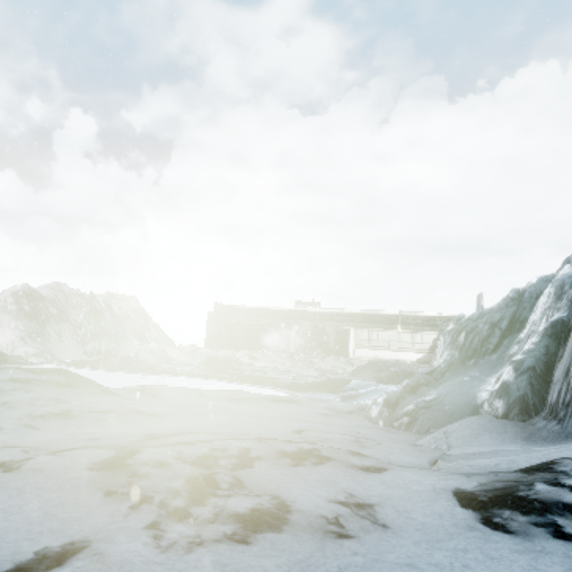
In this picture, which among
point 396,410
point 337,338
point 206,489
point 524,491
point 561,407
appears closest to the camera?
point 206,489

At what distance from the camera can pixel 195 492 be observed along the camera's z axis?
4798 mm

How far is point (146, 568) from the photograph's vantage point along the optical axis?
338cm

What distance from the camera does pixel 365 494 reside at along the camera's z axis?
551cm

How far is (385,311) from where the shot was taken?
4991 cm

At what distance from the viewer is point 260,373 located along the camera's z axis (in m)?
32.7

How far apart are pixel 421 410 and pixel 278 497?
8.42 metres

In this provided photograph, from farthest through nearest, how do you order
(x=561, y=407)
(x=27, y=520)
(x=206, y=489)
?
(x=561, y=407) → (x=206, y=489) → (x=27, y=520)

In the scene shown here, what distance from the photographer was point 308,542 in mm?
4218

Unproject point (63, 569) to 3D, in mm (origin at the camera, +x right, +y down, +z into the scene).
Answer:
(-1530, 1961, 3209)

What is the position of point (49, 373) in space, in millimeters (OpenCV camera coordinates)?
(-7071, 2650, 13957)

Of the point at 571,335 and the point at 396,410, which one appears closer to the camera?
the point at 571,335

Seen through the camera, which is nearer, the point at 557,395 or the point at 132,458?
the point at 132,458

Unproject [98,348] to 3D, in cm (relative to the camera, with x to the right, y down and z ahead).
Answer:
(-1385, 467, 3493)

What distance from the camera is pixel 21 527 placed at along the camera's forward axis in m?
3.99

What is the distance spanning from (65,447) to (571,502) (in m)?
6.15

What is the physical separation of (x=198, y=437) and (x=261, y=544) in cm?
371

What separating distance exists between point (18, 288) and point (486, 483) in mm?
34557

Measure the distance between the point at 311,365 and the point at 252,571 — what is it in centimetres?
3809

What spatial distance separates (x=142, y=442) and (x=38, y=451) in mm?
1479

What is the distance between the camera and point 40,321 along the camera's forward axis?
3349 cm

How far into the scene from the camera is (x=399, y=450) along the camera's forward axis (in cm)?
962

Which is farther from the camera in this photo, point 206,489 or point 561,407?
point 561,407
